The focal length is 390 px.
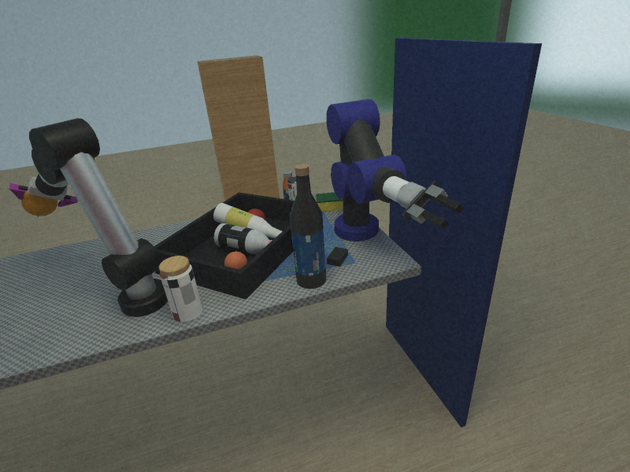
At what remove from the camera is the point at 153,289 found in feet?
3.019

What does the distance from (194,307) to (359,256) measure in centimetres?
45.3

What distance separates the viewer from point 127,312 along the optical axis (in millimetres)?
897

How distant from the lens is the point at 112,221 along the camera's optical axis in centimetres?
83.4

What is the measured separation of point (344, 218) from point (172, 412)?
110.3 centimetres

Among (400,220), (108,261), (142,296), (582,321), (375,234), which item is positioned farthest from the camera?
(582,321)

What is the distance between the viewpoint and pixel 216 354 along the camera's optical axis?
1.837 meters

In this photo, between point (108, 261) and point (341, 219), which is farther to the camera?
point (341, 219)

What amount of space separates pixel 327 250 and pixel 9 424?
1.542 metres

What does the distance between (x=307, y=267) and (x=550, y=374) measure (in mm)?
1315

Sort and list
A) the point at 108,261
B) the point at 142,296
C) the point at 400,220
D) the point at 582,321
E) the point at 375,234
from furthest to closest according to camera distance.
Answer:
1. the point at 582,321
2. the point at 400,220
3. the point at 375,234
4. the point at 142,296
5. the point at 108,261

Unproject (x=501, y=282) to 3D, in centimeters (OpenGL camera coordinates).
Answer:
(104.1, -25.8, -217.1)

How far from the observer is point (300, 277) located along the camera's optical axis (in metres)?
0.946

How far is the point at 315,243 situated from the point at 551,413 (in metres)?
1.243

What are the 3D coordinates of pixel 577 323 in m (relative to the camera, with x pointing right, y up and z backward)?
(1.255, -0.420, -1.856)

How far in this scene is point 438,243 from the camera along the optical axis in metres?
1.317

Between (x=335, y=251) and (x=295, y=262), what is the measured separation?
0.528 feet

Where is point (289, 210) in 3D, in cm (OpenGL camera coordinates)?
(-8.2, 8.2, -124.5)

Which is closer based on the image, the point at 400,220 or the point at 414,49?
the point at 414,49

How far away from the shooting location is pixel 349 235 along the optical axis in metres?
1.127

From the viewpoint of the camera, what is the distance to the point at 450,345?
138.7 cm

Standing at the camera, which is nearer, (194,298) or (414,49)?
(194,298)

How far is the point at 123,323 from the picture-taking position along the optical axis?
0.885 m
